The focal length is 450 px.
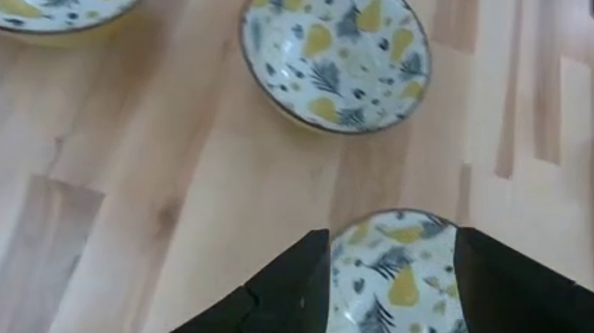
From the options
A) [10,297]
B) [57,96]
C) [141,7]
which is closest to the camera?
[10,297]

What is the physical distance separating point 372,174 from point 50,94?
206mm

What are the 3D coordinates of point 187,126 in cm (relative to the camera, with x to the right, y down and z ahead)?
(-6.8, -2.6, 29.9)

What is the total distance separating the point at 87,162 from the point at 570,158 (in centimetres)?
35.6

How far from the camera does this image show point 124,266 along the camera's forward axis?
0.27 meters

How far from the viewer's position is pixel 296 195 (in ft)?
0.97

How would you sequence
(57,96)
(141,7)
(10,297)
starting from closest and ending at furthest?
1. (10,297)
2. (57,96)
3. (141,7)

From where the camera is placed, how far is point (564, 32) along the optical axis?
1.296 ft

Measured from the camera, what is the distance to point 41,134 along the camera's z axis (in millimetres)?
282

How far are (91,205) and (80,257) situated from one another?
0.096 ft

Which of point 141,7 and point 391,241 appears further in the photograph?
point 141,7

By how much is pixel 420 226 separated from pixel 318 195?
0.07 metres

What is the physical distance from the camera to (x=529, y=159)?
0.34 meters

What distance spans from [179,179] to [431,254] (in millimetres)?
160

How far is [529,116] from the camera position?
0.35 m

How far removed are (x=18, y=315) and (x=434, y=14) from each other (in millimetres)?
351

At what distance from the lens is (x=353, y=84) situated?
317 millimetres

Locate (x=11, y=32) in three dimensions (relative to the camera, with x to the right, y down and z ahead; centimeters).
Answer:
(-14.1, -6.7, 24.6)

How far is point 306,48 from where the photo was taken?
1.053 ft

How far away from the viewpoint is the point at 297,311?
0.224ft

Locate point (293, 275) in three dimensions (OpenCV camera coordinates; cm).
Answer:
(0.0, 1.9, 7.9)

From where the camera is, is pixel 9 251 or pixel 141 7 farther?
pixel 141 7

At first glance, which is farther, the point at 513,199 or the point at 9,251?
the point at 513,199
